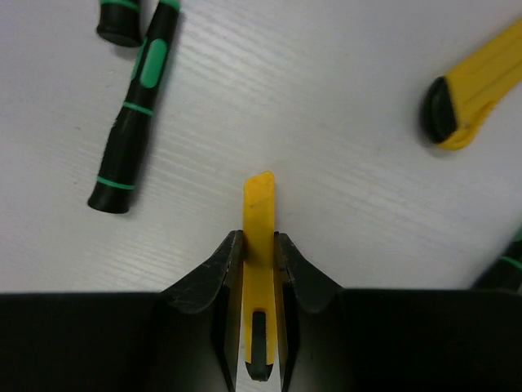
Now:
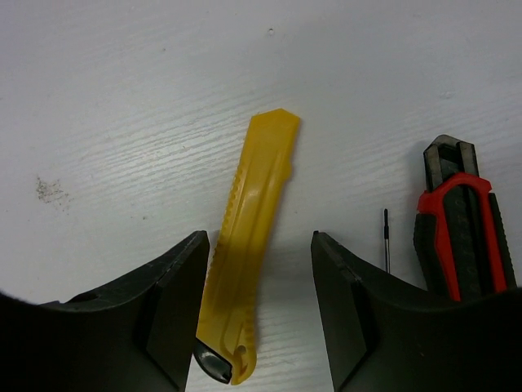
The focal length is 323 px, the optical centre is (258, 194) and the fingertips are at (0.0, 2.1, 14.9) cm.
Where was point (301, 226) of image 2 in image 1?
out of view
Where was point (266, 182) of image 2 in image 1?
out of view
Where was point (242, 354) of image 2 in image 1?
[464, 129]
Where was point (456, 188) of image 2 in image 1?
out of view
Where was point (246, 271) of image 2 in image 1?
out of view
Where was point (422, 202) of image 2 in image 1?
out of view
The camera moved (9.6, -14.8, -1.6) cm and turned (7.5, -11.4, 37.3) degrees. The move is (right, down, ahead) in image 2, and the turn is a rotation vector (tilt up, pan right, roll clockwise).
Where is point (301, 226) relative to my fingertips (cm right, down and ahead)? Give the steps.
Same point in image 1: out of view, so can't triangulate
Depth ≈ 15.2 cm
Right of the camera = (x - centre x) · depth / focal length = (301 - 258) · 15.2 / 323 = 2.0 cm
Down from the camera = (y - centre y) · depth / focal length = (226 - 194) · 15.2 / 323 = 1.5 cm
From the fingertips = (right, down, depth) - fingertips = (2.0, 1.5, 15.2) - (0.0, 2.1, 14.9) = (2.0, -0.6, 0.3) cm
Between the fingers? maybe
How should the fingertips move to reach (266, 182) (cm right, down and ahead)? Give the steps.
Same point in image 1: out of view, so can't triangulate
Depth ≈ 14.7 cm
Right of the camera = (x - centre x) · depth / focal length = (266 - 258) · 14.7 / 323 = 0.4 cm
Down from the camera = (y - centre y) · depth / focal length = (182 - 194) · 14.7 / 323 = -0.5 cm
From the fingertips = (right, down, depth) - fingertips = (0.4, -0.5, 14.7) - (0.0, 2.1, 14.9) = (0.4, -2.6, -0.2) cm
Between the fingers? no
